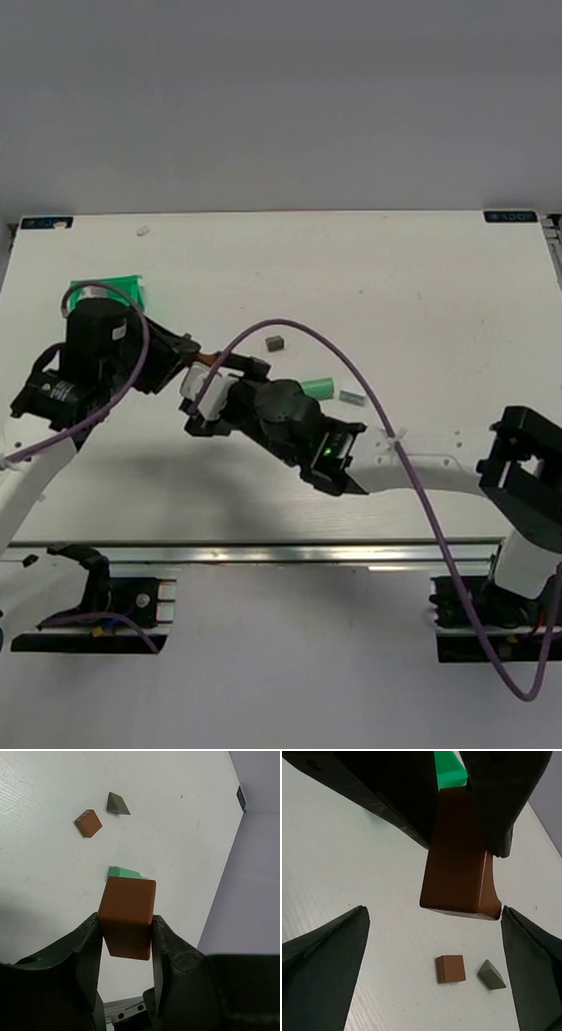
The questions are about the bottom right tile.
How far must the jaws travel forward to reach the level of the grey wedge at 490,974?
57 mm
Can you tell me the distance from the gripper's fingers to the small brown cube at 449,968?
202 mm
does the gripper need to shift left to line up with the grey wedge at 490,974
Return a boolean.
False
